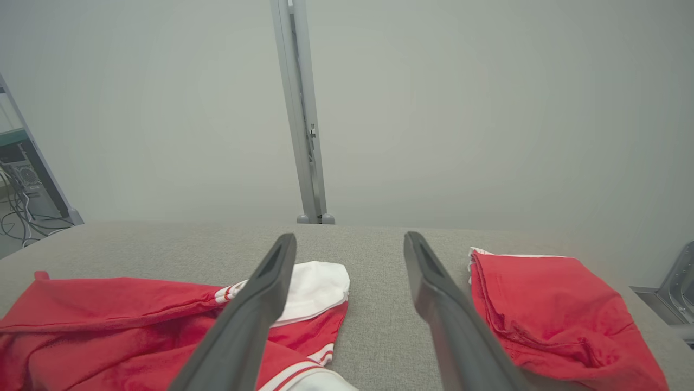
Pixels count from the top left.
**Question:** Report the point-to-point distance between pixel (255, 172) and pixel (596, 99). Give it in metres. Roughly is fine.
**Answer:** 0.83

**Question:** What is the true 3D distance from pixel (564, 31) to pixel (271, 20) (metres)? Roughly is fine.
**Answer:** 0.60

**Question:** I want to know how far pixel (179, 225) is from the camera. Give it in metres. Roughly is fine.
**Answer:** 0.54

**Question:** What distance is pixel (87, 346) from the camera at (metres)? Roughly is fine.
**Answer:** 0.22

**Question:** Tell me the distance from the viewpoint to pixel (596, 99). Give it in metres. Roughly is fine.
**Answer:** 0.54

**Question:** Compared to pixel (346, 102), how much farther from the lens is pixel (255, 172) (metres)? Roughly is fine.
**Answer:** 0.13

